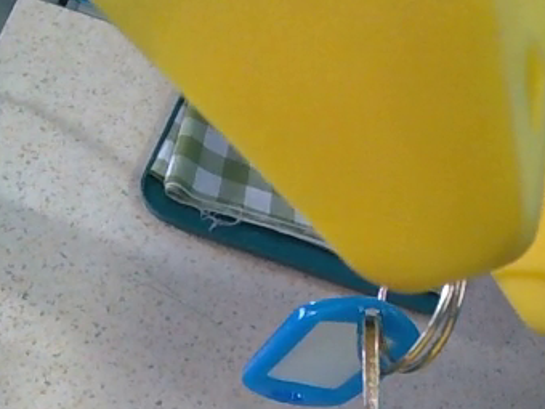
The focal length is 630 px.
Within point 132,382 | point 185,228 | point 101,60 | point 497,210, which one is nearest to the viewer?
point 497,210

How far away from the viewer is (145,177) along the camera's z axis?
1.826ft

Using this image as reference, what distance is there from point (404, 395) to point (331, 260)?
0.14m

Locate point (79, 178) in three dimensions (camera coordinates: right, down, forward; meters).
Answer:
(-0.157, -0.020, 0.548)

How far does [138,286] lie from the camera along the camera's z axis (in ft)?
1.66

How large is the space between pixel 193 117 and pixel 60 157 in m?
0.12

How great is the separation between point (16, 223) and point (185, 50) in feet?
1.62

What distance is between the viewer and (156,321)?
491 mm

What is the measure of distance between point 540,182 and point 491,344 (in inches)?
22.71

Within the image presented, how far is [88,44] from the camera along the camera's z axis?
0.64m

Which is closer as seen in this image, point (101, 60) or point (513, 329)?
point (513, 329)

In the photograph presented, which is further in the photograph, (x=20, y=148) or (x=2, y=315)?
(x=20, y=148)

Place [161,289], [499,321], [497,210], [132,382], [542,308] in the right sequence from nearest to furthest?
1. [497,210]
2. [542,308]
3. [132,382]
4. [161,289]
5. [499,321]

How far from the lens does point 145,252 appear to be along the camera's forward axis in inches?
20.63

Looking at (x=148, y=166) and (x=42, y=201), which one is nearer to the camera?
(x=42, y=201)

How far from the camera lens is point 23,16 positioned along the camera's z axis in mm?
637

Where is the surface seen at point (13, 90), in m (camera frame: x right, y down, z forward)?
(-0.219, -0.097, 0.581)

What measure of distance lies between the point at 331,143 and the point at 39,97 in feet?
1.91

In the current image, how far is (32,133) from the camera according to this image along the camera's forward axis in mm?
560

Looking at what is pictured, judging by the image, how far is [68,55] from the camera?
0.63 meters

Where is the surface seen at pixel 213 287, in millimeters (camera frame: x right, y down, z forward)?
(-47, 69, 524)

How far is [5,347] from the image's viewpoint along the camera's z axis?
448 millimetres
